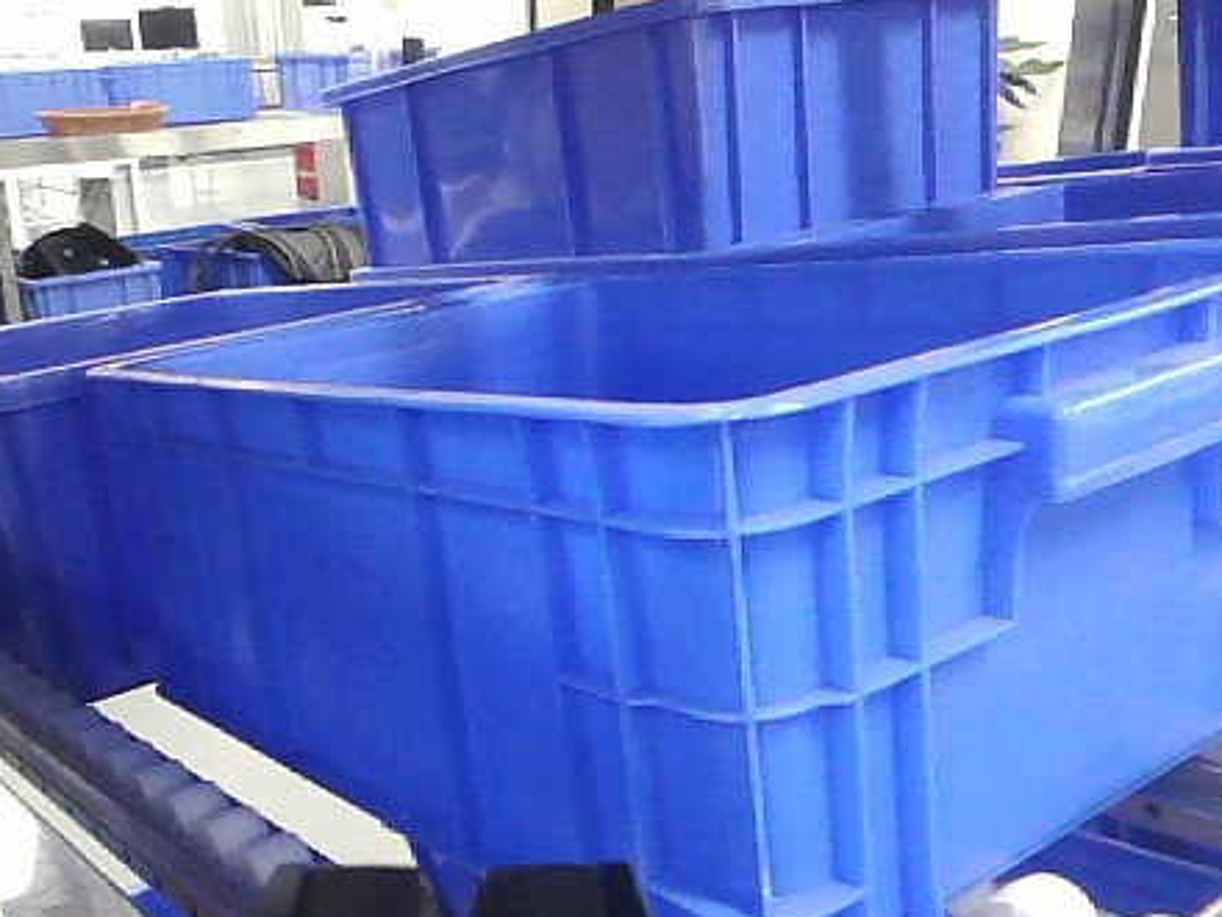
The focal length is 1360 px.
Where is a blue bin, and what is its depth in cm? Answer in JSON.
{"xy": [720, 118], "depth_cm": 88.6}
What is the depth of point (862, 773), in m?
0.352
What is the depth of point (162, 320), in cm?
98.7
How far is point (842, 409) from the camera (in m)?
0.319
